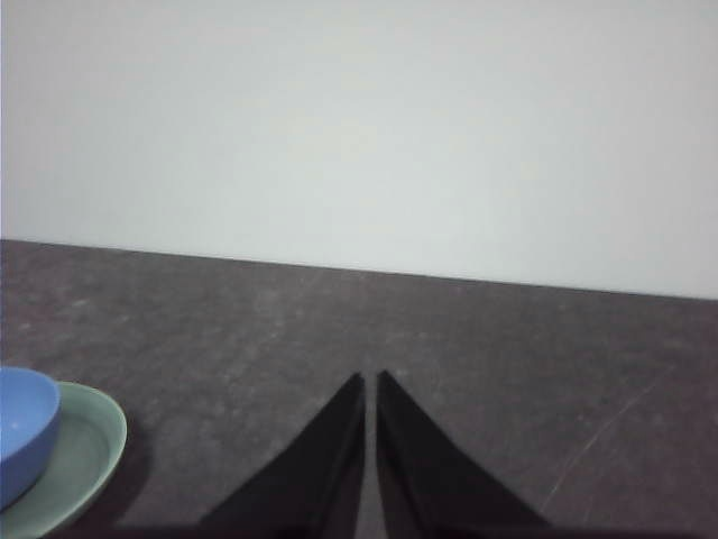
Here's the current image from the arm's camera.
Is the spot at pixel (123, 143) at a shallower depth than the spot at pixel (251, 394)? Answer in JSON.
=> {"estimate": false}
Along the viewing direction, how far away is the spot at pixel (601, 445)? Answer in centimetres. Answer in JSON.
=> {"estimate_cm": 41.1}
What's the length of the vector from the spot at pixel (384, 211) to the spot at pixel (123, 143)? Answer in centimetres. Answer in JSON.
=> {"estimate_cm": 40.1}
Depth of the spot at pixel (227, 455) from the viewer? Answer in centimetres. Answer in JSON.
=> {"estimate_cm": 38.5}
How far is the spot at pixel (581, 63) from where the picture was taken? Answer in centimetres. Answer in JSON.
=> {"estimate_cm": 62.5}
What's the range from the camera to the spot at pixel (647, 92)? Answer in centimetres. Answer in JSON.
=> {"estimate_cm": 62.5}
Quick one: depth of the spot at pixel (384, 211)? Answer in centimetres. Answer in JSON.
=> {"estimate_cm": 73.2}
